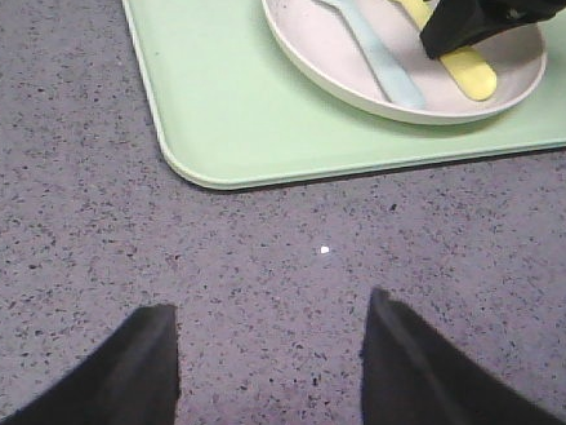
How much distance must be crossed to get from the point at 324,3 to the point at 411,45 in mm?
70

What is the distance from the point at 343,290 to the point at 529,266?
11.0 centimetres

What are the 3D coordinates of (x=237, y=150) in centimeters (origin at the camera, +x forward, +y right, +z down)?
(36.2, -2.6, -3.6)

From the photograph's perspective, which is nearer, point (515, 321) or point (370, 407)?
point (370, 407)

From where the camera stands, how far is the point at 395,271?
336 mm

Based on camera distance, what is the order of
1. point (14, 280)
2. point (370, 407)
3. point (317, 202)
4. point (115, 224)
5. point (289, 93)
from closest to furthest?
point (370, 407) → point (14, 280) → point (115, 224) → point (317, 202) → point (289, 93)

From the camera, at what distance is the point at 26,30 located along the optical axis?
1.281 ft

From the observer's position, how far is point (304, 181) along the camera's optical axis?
361 millimetres

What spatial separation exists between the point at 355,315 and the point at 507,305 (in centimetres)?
8.5

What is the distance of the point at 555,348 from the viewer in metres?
0.327

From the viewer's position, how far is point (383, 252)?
1.122ft

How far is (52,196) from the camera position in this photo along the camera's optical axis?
1.058ft

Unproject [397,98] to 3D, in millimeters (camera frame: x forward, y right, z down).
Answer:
(397, 72, -71)

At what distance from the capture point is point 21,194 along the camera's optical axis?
1.050 feet

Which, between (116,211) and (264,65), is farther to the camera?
(264,65)

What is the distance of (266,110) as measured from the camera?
386 mm

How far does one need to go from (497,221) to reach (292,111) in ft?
0.451

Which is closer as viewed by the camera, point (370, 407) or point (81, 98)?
point (370, 407)

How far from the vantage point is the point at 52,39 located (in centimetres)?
39.0

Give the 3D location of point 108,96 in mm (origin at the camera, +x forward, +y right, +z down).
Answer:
(371, -103, -69)

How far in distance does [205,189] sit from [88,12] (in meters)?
0.161

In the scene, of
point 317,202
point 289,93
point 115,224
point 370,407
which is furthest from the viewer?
point 289,93

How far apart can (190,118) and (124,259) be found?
102 mm
